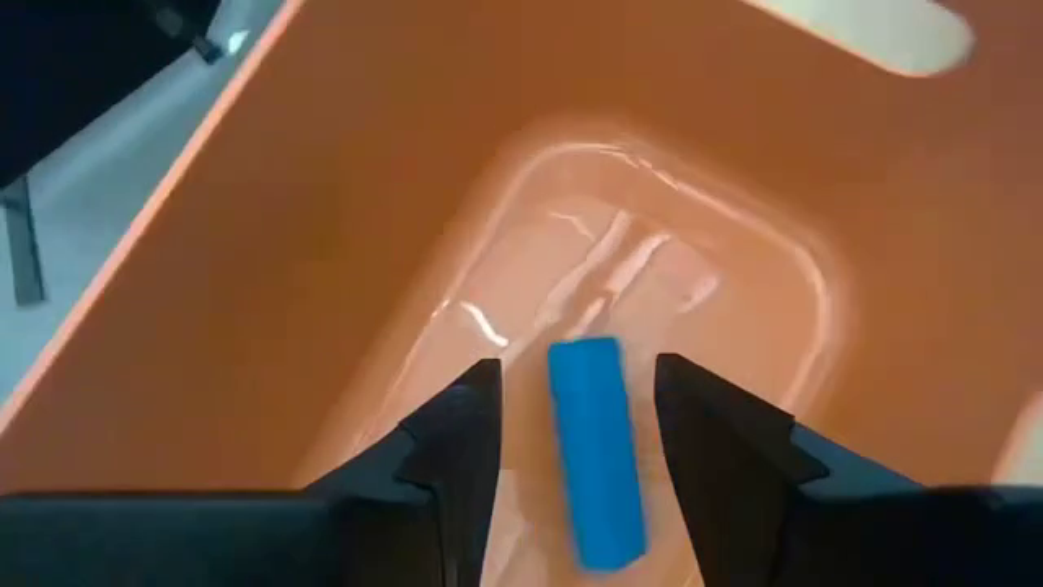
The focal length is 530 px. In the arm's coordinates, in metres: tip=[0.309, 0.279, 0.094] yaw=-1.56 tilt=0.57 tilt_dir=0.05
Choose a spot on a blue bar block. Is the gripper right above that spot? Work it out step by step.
Blue bar block: pixel (589, 388)
Going straight down, the gripper lands at: (563, 398)
Gap right in the picture ≈ 0.008 m
Gap up in the picture ≈ 0.003 m
Picture right, in the arm's axes = (cos(yaw), sin(yaw)) = (cos(-1.56), sin(-1.56)) = (0.011, -1.000)
Picture up, in the arm's axes = (-sin(yaw), cos(yaw)) = (1.000, 0.011)
Move = gap right * picture right + gap up * picture up = 0.008 * (0.011, -1.000) + 0.003 * (1.000, 0.011) = (0.003, -0.008) m
Target = tip + move = (0.309, 0.279) + (0.003, -0.008) = (0.312, 0.271) m
Length of the move = sqrt(0.003^2 + (-0.008)^2) = 0.009 m
Lined up (within 0.02 m)? 0.009 < 0.02, so yes
